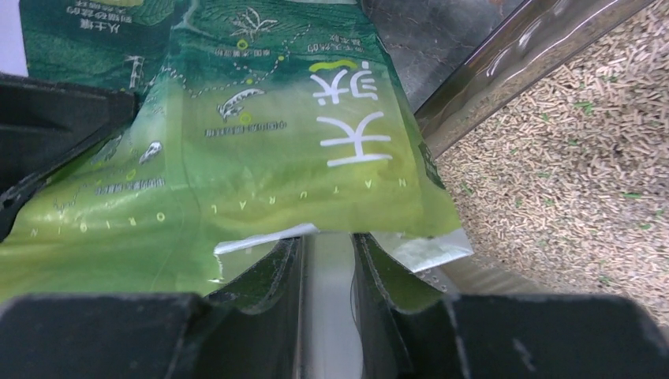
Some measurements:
Prompt: Of the surface at column 341, row 358 and the surface at column 229, row 82, is the latter farther from the camera?
Response: Yes.

Prompt: What's the camera's distance to the surface at column 213, row 277 in centimetres? A rough figure will do.
Response: 14 cm.

Prompt: From this vantage point, how far off is the surface at column 103, row 230 in centimetres? A rough figure will do.
Response: 16 cm.

Prompt: Need to know if the surface at column 427, row 21 is further from the camera than the surface at column 244, row 245.
Response: Yes.

Prompt: Distance of the surface at column 112, row 271 from the lens in centimetres? A rough figure will do.
Response: 15 cm.

Prompt: how far away is the surface at column 213, row 277 from the surface at column 427, row 21
(in centimetres) A rough figure will do.
Response: 23 cm.

